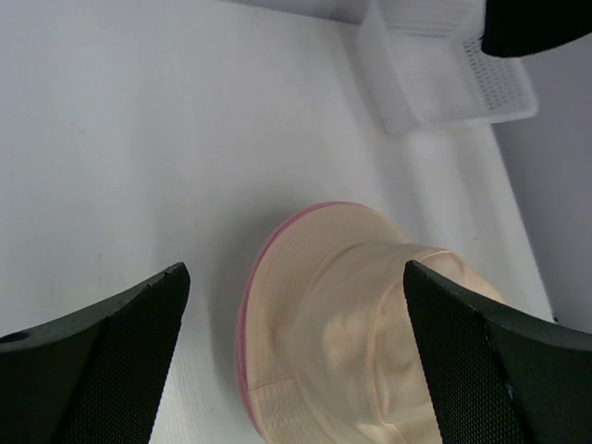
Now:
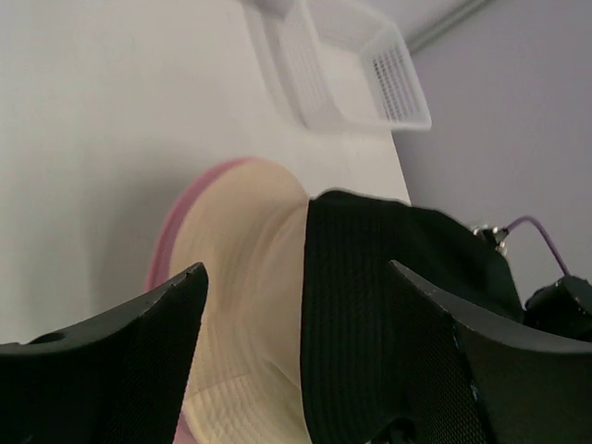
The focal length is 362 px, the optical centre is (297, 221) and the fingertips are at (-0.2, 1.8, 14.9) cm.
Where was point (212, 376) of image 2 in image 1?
[272, 376]
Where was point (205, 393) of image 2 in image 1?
[266, 389]
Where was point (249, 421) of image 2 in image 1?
[294, 420]
